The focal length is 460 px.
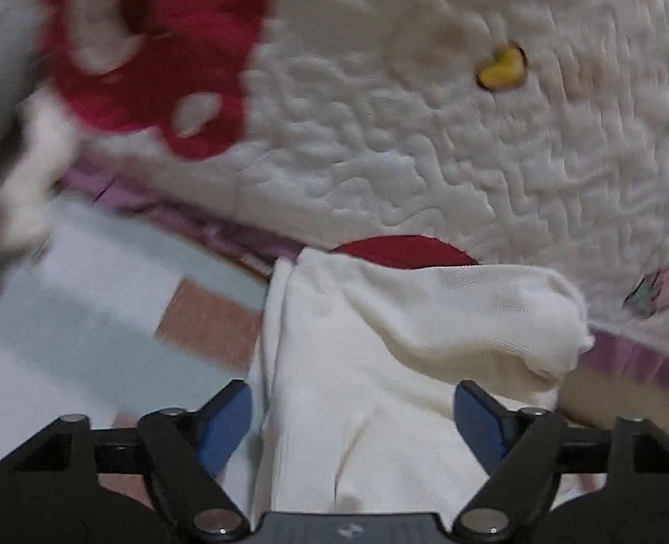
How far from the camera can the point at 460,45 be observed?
28.1 cm

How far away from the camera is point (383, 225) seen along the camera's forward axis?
1.186 ft

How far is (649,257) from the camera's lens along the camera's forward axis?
36.1 cm

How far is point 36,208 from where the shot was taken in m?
0.251

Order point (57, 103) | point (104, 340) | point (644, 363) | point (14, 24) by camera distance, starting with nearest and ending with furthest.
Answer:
point (14, 24)
point (104, 340)
point (57, 103)
point (644, 363)

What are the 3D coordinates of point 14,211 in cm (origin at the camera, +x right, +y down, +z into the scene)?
(-20.4, -4.0, 23.6)

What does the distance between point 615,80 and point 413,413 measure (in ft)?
0.994

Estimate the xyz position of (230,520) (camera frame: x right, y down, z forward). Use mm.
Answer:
(-16, 38, 61)

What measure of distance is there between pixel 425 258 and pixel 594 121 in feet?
0.599

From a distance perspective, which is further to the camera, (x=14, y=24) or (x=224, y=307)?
(x=224, y=307)

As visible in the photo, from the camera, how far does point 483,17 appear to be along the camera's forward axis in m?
0.267

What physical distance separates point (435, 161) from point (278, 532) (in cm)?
31.0

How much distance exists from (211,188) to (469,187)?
202 mm

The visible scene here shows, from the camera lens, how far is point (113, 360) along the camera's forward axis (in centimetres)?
24.8

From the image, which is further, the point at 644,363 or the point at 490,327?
the point at 644,363

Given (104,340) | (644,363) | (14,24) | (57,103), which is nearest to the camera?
(14,24)

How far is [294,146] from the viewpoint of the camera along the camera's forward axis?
328 millimetres

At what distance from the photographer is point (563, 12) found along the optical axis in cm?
25.9

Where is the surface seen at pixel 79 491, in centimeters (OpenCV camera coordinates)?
(-4.3, 3.6, 6.1)

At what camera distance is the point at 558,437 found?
8.3 centimetres

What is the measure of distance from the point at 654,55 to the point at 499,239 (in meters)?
0.211

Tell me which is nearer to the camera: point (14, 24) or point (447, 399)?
point (14, 24)

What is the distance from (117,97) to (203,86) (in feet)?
0.253
